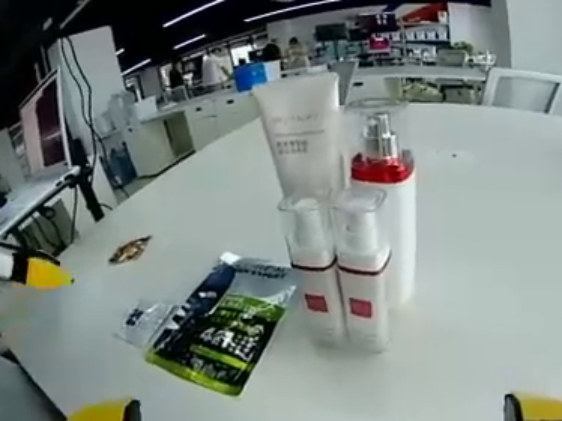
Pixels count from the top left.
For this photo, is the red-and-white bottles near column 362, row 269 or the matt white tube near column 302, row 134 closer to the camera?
The nearer one is the red-and-white bottles.
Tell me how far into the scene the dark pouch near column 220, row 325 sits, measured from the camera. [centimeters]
Maybe 26.7 cm.
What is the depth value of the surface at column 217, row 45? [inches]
I'd say 209.1 in.
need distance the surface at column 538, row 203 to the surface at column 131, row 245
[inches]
Close to 24.2 in.
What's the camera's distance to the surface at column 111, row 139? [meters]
Roughly 3.595 m.
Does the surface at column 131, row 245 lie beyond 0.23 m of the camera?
Yes
